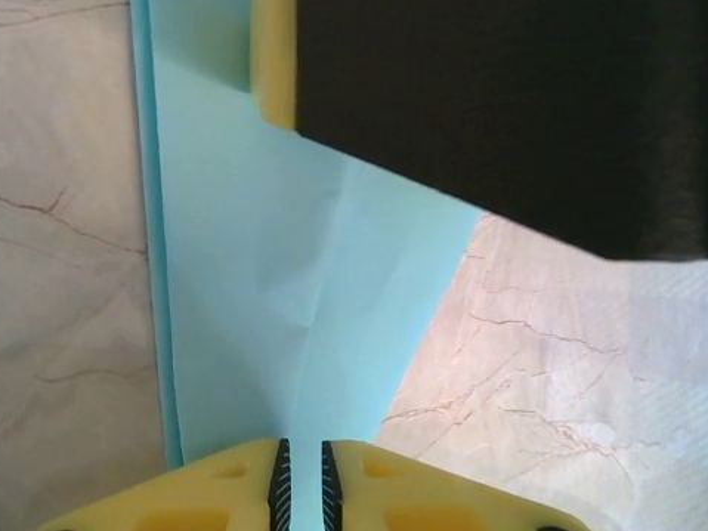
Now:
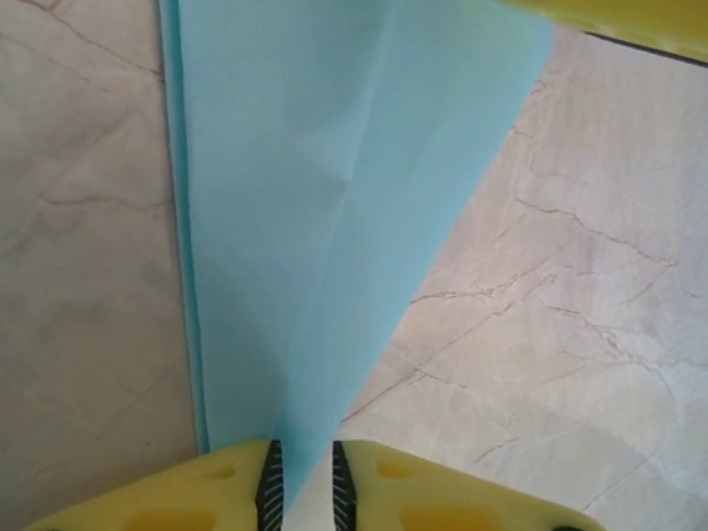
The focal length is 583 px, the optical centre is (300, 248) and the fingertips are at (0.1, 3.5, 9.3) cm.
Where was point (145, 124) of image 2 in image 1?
[132, 299]
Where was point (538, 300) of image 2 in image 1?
[496, 406]
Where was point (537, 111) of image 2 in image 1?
[486, 234]
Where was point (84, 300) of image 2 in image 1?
[75, 466]
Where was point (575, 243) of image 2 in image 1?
[527, 347]
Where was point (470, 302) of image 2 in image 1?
[432, 416]
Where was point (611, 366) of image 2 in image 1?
[568, 457]
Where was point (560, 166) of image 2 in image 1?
[510, 279]
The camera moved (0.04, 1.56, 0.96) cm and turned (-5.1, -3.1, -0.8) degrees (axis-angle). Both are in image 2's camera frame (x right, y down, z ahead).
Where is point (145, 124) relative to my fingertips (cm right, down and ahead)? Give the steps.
In image 1: (132, 299)
Lens distortion: small
Without the rotation = (132, 299) rotated by (5.1, 3.1, 0.8) degrees = (166, 245)
Parallax in y = 245 − 124 = 121 px
Pixels from centre = 245 − 248 = -3 px
Depth = (focal length × move down − pixels from centre × move ahead) ÷ parallax = (583 × 1.56 − (-3) × 0.96) ÷ 121 = (909.48 − (-2.88)) ÷ 121 = 912.36 ÷ 121 = 7.5 cm
Right of the camera = (x − centre x) × depth ÷ focal length = (145 − 300) × 7.5 ÷ 583 = -2.0 cm
Down from the camera = (y − centre y) × depth ÷ focal length = (124 − 248) × 7.5 ÷ 583 = -1.6 cm
Offset = (right, down, depth) − fingertips = (-2.0, -1.6, 7.5) − (0.1, 3.5, 9.3) = (-2.1, -5.1, -1.8) cm
Would closing now pinch that exact spot? no
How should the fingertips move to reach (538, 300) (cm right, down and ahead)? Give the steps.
In image 1: (496, 406)
Lens distortion: small
Without the rotation = (496, 406) rotated by (5.1, 3.1, 0.8) degrees = (526, 357)
Parallax in y = 357 − 300 = 57 px
Pixels from centre = 357 − 248 = 109 px
Depth = (focal length × move down − pixels from centre × move ahead) ÷ parallax = (583 × 1.56 − 109 × 0.96) ÷ 57 = (909.48 − 104.64) ÷ 57 = 804.84 ÷ 57 = 14.1 cm
Right of the camera = (x − centre x) × depth ÷ focal length = (538 − 300) × 14.1 ÷ 583 = 5.8 cm
Down from the camera = (y − centre y) × depth ÷ focal length = (300 − 248) × 14.1 ÷ 583 = 1.3 cm
Offset = (right, down, depth) − fingertips = (5.8, 1.3, 14.1) − (0.1, 3.5, 9.3) = (5.7, -2.2, 4.8) cm
Would closing now pinch that exact spot? no
